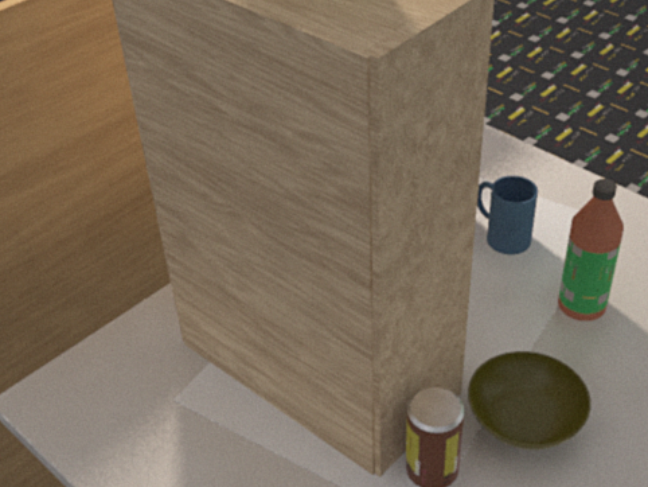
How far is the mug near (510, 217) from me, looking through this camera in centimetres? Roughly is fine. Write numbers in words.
One hundred forty-one centimetres.

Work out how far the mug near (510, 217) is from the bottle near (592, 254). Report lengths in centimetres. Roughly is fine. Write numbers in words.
Eighteen centimetres.

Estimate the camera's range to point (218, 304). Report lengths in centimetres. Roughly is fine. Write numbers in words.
One hundred twenty-one centimetres.

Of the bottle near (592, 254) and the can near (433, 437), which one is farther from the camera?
The bottle.

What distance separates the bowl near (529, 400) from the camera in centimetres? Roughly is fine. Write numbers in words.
One hundred twenty-four centimetres.

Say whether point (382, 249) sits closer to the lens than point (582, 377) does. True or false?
True.

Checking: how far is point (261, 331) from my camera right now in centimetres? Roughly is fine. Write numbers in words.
One hundred sixteen centimetres.

